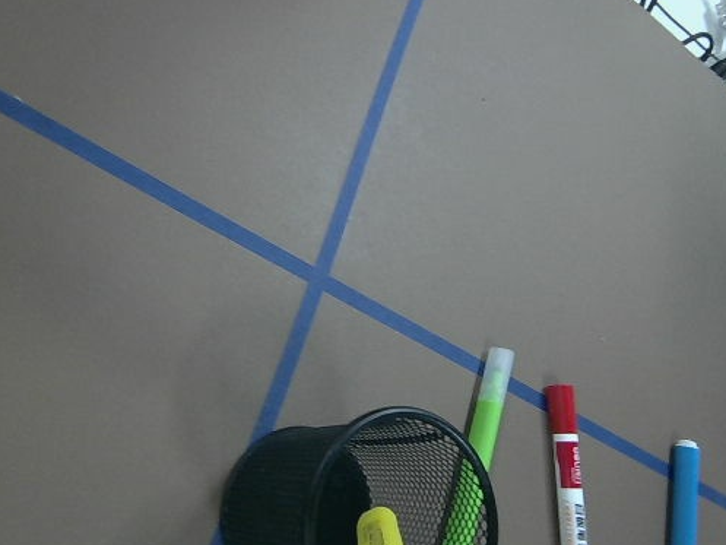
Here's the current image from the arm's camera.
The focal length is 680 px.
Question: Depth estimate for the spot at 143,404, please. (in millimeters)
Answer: about 313 millimeters

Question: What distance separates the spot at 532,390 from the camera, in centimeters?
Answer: about 44.1 centimeters

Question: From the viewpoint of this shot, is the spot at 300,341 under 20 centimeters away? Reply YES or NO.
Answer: NO

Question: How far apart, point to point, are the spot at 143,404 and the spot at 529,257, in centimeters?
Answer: about 27.5 centimeters

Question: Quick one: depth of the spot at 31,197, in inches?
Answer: about 12.1 inches

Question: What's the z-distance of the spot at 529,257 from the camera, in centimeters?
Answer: about 46.8 centimeters

